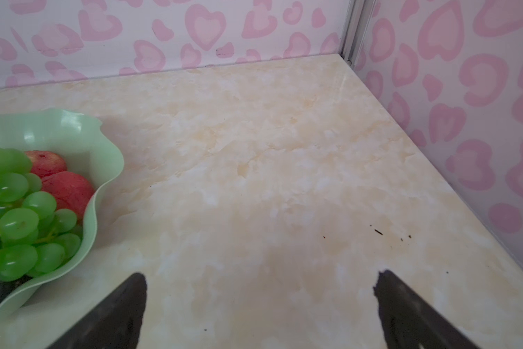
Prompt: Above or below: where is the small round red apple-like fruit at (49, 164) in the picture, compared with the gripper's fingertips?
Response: above

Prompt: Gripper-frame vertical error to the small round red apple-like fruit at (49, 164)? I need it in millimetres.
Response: down: 32 millimetres

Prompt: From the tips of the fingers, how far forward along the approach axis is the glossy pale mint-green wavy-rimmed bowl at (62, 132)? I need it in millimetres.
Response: 184 millimetres

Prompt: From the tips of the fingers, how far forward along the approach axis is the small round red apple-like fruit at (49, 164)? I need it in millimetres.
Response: 147 millimetres

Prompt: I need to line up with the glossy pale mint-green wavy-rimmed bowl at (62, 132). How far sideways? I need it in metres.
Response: left: 0.218 metres

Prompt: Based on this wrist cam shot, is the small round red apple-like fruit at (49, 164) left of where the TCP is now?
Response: yes

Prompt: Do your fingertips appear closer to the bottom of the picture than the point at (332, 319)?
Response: no

